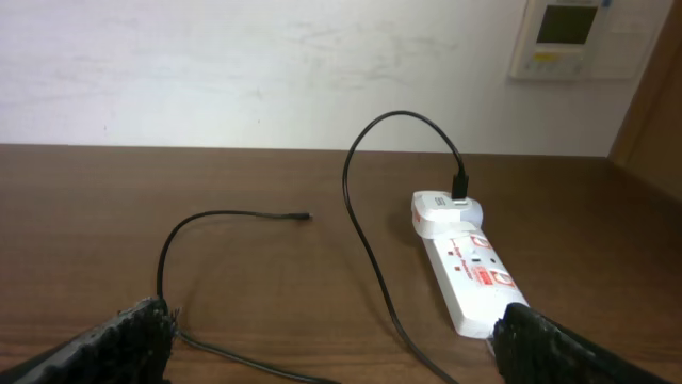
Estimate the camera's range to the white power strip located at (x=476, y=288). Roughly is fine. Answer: 31 centimeters.
